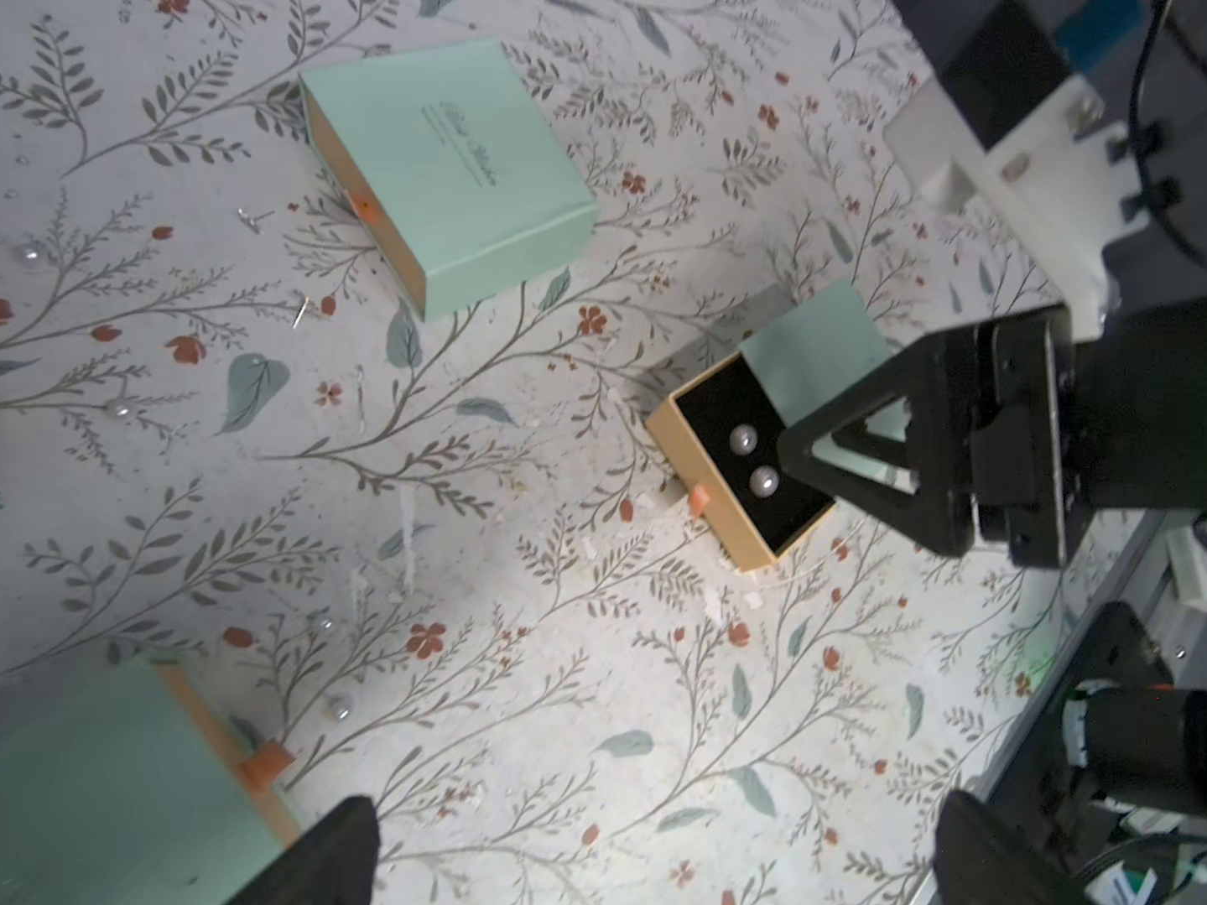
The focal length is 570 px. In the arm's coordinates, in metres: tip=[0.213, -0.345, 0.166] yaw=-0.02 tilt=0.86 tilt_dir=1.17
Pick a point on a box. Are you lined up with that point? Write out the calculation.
Box: at (444, 155)
Where the gripper would land, going straight down: (505, 752)
Offset right in the image: about -0.048 m
Offset up in the image: about 0.221 m
Image right, in the arm's axes = (cos(yaw), sin(yaw)) = (cos(-0.02), sin(-0.02)) = (1.000, -0.020)
Image up, in the arm's axes = (-sin(yaw), cos(yaw)) = (0.020, 1.000)
Move = offset right * image right + offset up * image up = -0.048 * (1.000, -0.020) + 0.221 * (0.020, 1.000) = (-0.044, 0.222) m
Target = tip + move = (0.213, -0.345) + (-0.044, 0.222) = (0.169, -0.123) m
Length of the move = sqrt((-0.044)^2 + 0.222^2) = 0.226 m
Lined up (within 0.02 m)? 0.226 >= 0.02, so no
